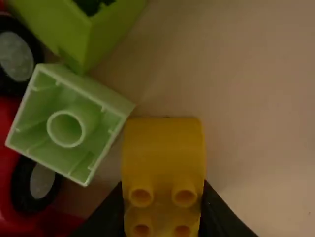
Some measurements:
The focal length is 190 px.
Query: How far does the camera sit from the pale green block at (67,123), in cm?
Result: 6.9 centimetres
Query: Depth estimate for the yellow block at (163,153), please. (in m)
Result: 0.068 metres
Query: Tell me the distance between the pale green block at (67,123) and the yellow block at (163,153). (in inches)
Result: 1.4 inches
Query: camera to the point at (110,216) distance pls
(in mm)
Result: 62 millimetres
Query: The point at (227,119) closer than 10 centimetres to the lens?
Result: Yes
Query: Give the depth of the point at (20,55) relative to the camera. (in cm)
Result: 6.6 centimetres
